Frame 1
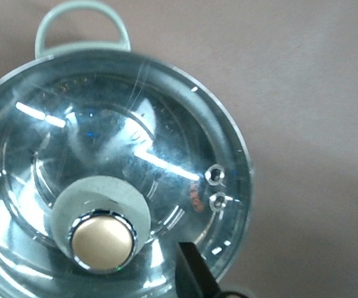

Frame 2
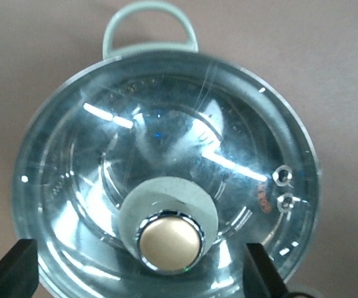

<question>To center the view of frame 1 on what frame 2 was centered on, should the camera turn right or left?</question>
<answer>left</answer>
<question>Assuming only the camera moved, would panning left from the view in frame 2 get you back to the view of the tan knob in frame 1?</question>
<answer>no</answer>
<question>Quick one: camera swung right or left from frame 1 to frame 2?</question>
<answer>left</answer>
